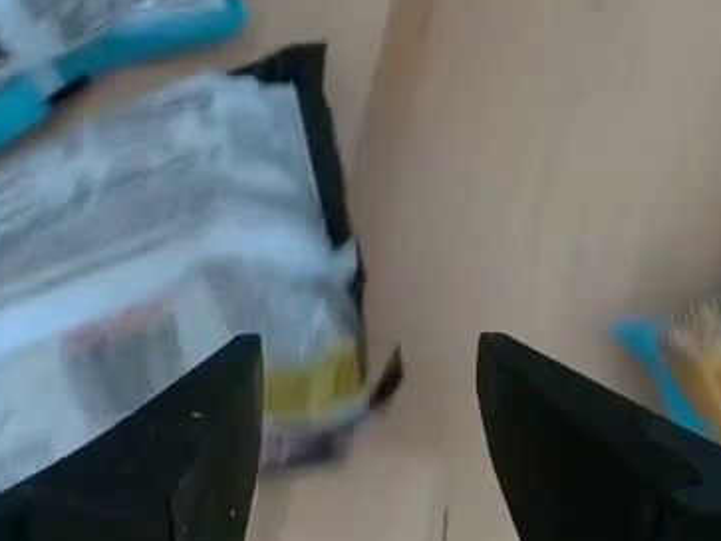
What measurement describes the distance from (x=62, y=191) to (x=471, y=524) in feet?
0.487

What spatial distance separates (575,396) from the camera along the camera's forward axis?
0.083 m

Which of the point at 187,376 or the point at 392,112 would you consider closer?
the point at 187,376

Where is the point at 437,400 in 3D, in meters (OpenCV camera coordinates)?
(0.023, 0.039, 0.197)

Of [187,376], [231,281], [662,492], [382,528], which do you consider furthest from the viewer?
[382,528]

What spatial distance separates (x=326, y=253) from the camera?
164mm

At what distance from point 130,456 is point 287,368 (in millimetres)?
89

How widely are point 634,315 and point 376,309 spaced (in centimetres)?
7.9

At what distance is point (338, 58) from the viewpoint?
20.2 centimetres

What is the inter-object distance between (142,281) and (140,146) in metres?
0.036

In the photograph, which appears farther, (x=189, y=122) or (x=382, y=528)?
(x=382, y=528)

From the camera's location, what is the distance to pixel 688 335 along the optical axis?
184 millimetres

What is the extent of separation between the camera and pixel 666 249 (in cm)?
20.6

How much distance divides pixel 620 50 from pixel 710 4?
0.112ft

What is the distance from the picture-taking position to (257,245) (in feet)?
0.515

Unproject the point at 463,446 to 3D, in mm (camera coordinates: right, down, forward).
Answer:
(30, 52, 197)

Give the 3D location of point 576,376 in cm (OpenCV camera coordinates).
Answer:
(2.9, 1.4, 9.0)

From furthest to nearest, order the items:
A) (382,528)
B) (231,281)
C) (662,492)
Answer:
1. (382,528)
2. (231,281)
3. (662,492)

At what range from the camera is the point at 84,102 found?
0.639 ft

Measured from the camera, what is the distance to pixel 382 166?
201 millimetres

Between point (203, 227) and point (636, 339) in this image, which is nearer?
point (203, 227)

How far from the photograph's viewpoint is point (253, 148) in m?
0.168
